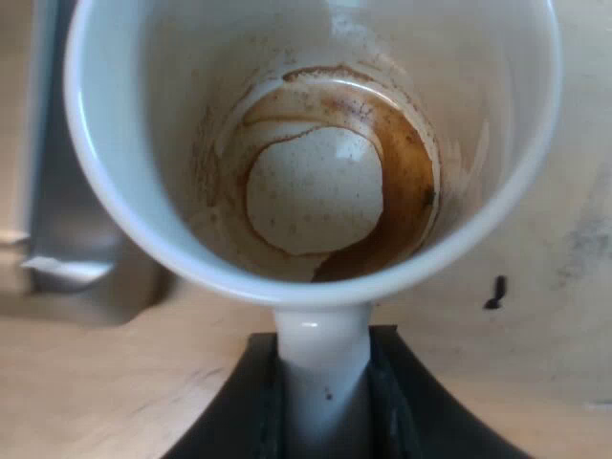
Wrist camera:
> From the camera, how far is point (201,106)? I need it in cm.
14.9 cm
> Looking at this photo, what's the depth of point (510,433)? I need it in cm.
21.0 cm
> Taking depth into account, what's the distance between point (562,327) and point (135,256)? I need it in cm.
15.2 cm
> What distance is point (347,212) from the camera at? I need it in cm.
18.8 cm
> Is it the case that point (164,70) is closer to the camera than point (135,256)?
yep
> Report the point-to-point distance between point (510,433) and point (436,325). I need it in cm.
4.5 cm
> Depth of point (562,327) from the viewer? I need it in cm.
21.3 cm
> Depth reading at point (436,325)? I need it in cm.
21.5 cm
